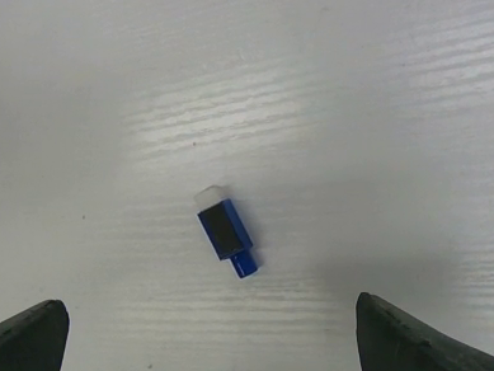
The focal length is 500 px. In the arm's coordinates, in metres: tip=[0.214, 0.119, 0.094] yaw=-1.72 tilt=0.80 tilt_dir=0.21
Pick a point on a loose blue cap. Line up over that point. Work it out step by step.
Loose blue cap: pixel (229, 231)
Spot straight below the gripper: (273, 268)
Offset right in the picture ≈ -0.015 m
Offset up in the picture ≈ 0.017 m
Picture right, in the arm's axes = (cos(yaw), sin(yaw)) = (cos(-1.72), sin(-1.72)) = (-0.149, -0.989)
Picture up, in the arm's axes = (-sin(yaw), cos(yaw)) = (0.989, -0.149)
Move = offset right × picture right + offset up × picture up = -0.015 × (-0.149, -0.989) + 0.017 × (0.989, -0.149) = (0.019, 0.012) m
Target = tip + move = (0.214, 0.119) + (0.019, 0.012) = (0.233, 0.131) m
Distance to move = √(0.019² + 0.012²) = 0.022 m
Lined up already (within 0.02 m)? 0.022 ≥ 0.02, so no
